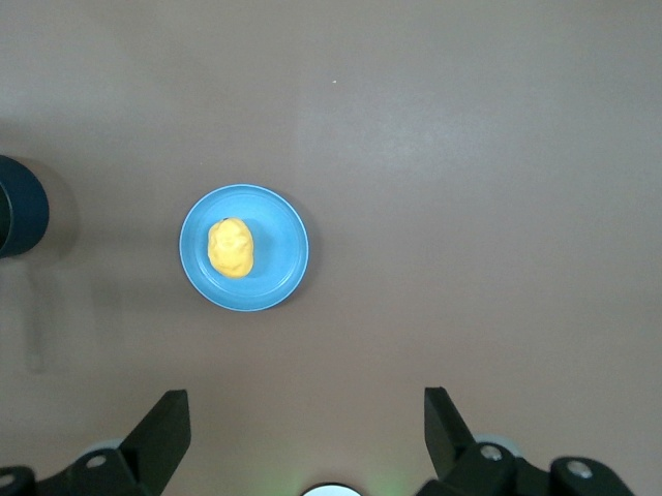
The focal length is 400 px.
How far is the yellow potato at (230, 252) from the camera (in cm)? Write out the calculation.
Actual size ≈ 8.8 cm
Opposite edges: (230, 218), (230, 277)
Apparent size = 277 - 218 = 59 px
Distance from the camera = focal length · actual size / apparent size = 400 · 8.8 / 59 = 59.7 cm
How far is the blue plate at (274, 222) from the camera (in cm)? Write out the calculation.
Actual size ≈ 19.6 cm
Opposite edges: (180, 248), (307, 248)
Apparent size = 307 - 180 = 127 px
Distance from the camera = focal length · actual size / apparent size = 400 · 19.6 / 127 = 61.7 cm
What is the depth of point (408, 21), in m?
0.58
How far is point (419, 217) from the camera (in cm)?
62.6
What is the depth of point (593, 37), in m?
0.58
